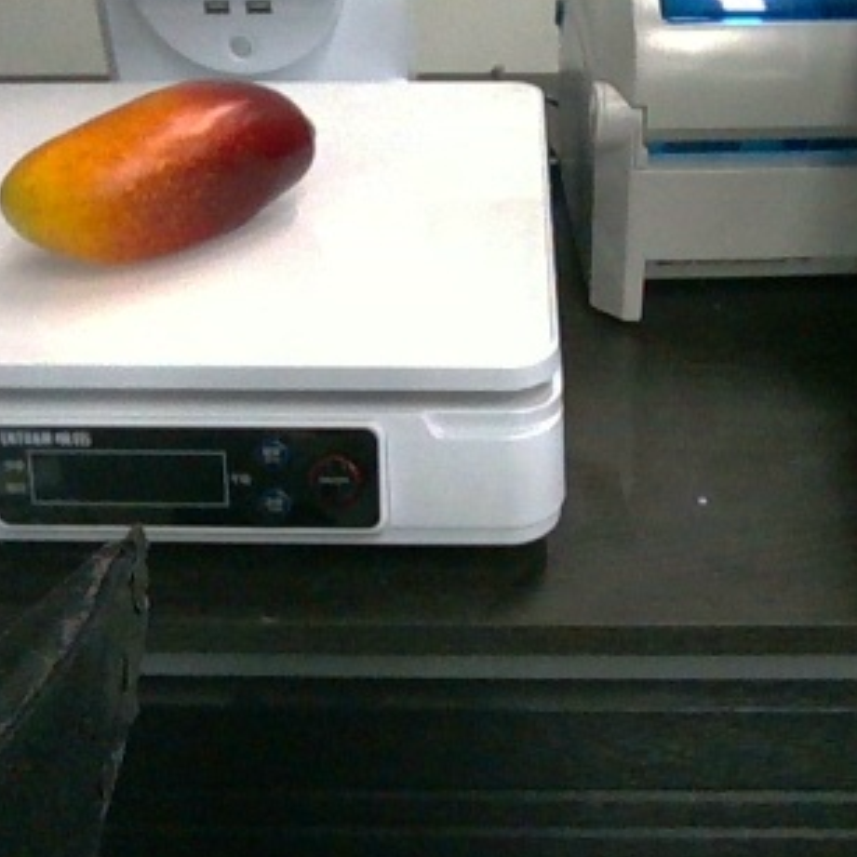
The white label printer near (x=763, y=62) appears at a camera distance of 0.496 metres.
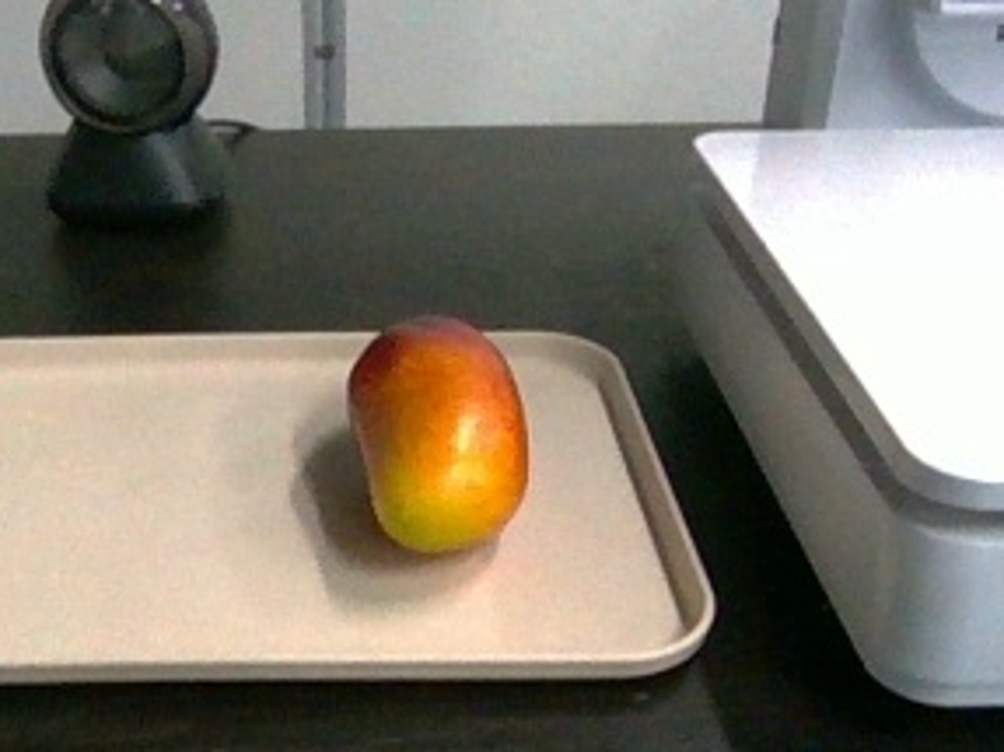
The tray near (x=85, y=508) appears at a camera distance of 0.514 metres.
